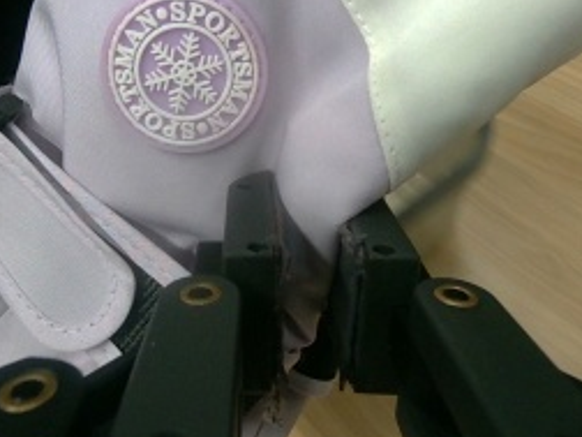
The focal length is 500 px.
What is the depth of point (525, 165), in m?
0.327
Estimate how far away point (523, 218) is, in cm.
30.7
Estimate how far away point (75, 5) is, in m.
0.081
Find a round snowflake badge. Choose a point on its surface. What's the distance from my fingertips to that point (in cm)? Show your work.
Where the fingertips would meet: at (288, 223), depth ≈ 11.2 cm
Round snowflake badge: at (183, 56), depth ≈ 7.9 cm
Ahead = object depth - fingertip depth = 7.9 - 11.2 = -3.3 cm
Right of the fingertips ≈ -1.9 cm
Down from the fingertips ≈ -2.8 cm
Straight-line distance = √(ahead² + right² + down²) = √((-3.3)² + (-1.9)² + (-2.8)²) = 4.7 cm
